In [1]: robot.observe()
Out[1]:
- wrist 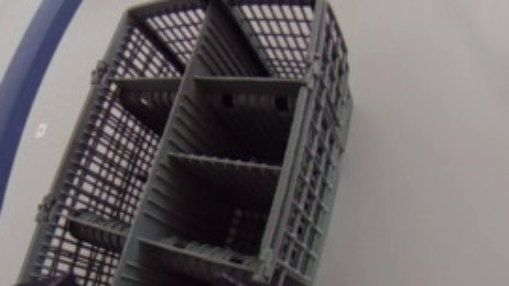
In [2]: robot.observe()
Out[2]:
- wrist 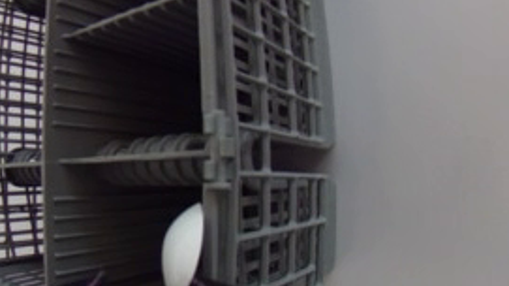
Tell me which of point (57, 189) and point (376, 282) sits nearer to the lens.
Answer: point (57, 189)
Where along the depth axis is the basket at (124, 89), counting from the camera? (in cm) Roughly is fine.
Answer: 17 centimeters
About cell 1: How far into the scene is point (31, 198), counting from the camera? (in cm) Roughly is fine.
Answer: 42 centimeters
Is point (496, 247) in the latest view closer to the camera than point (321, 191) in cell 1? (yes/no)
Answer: yes
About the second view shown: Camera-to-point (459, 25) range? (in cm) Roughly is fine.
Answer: 19 centimeters
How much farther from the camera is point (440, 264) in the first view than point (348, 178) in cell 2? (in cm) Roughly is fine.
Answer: 5 centimeters
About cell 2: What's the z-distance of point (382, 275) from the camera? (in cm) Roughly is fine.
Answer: 20 centimeters
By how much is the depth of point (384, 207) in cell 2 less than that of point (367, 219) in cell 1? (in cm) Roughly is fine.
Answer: 9 centimeters
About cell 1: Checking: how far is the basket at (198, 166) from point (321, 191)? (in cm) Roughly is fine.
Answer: 8 centimeters
